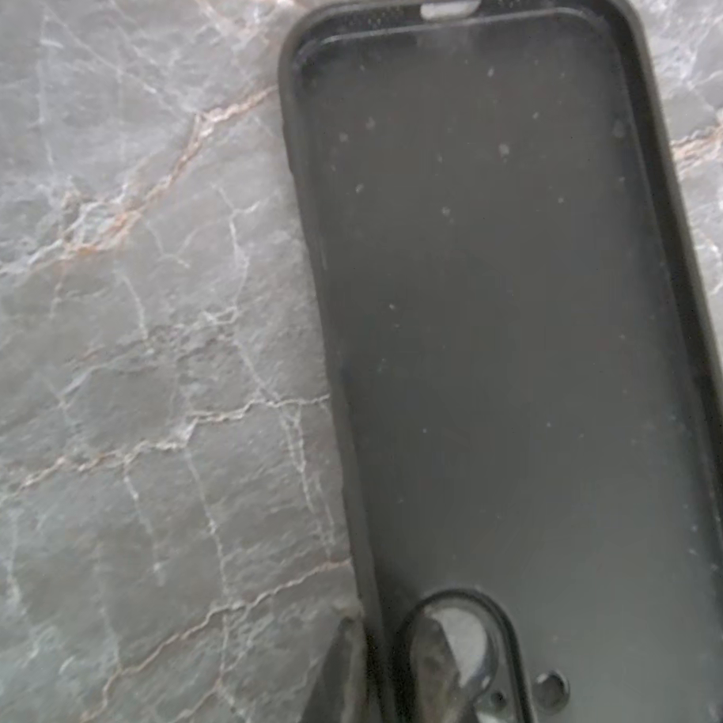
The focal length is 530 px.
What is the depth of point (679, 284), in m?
0.107
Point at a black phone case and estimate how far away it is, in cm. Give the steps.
Pixel: (545, 488)
Endpoints: (338, 442), (721, 375)
Apparent size = sqrt((721 - 338)**2 + (442 - 375)**2) = 389 px
Real size ~ 7.7 cm
Depth = focal length * real size / apparent size = 530 * 7.7 / 389 = 10.5 cm
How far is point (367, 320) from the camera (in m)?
0.102
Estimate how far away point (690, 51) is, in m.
0.118
